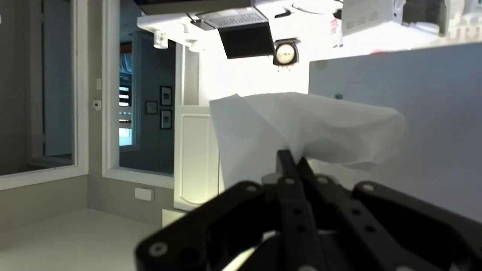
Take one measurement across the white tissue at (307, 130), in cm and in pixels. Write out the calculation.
True size ≈ 12.0 cm
Edges: (218, 142), (404, 119)
Apparent size = sqrt((404 - 218)^2 + (142 - 119)^2) = 187 px
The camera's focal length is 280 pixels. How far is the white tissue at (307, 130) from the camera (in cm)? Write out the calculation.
Distance = focal length * true size / apparent size = 280 * 12.0 / 187 = 18.0 cm
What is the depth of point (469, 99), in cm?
23.7
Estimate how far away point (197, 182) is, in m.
1.994
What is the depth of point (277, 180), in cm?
13.0
